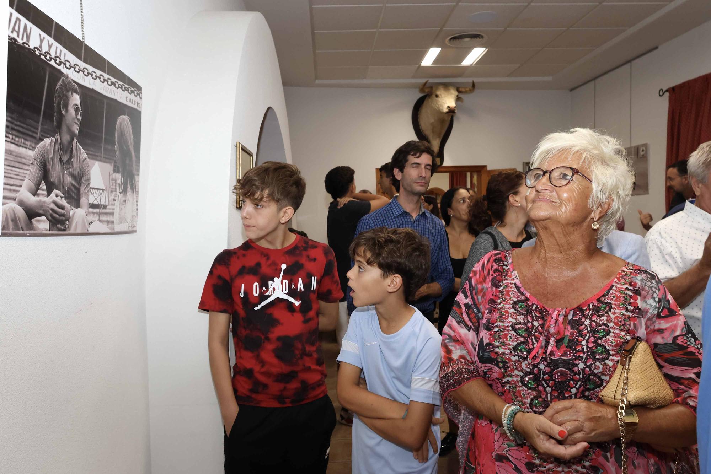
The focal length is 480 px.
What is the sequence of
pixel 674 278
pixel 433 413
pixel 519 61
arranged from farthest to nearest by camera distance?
pixel 519 61 → pixel 674 278 → pixel 433 413

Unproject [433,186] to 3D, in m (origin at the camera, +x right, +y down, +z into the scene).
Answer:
(1.56, -1.02, 9.54)

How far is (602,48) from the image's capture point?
543 cm

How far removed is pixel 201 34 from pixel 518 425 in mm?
2115

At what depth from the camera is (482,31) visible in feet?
16.0

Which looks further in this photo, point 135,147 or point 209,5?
point 209,5

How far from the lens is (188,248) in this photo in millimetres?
2016

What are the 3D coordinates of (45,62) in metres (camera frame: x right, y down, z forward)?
(-0.73, -0.41, 1.13)

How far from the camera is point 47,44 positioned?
1.14m

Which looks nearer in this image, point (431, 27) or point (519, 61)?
point (431, 27)

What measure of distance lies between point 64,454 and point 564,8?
4878 mm

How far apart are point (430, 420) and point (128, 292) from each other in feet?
3.78

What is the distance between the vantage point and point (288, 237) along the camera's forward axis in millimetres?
1812

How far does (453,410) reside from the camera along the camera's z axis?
4.67ft

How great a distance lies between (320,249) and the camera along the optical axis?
1836 mm

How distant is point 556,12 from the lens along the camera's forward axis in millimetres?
4445

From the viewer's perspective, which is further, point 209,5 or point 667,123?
point 667,123

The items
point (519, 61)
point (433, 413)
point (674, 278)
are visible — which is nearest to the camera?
point (433, 413)

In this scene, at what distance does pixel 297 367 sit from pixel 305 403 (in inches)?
5.6

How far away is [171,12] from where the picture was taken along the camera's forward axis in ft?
6.79

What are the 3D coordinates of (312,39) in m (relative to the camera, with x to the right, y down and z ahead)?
(-0.45, -2.06, 5.01)

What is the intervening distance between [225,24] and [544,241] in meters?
1.89

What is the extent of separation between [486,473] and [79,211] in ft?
4.21
